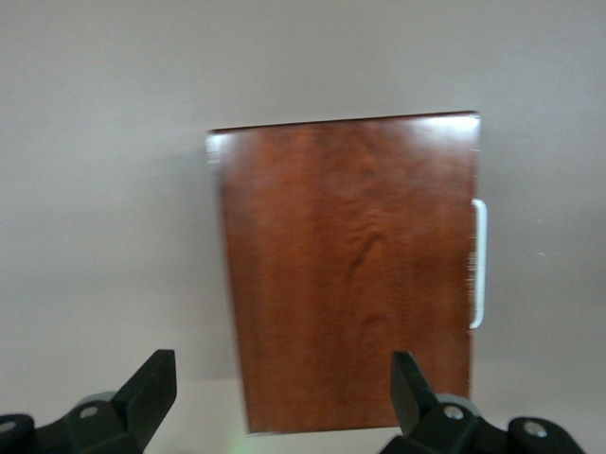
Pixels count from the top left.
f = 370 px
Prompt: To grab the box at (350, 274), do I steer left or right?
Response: right

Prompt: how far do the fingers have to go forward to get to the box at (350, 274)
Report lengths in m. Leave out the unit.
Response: 0.219

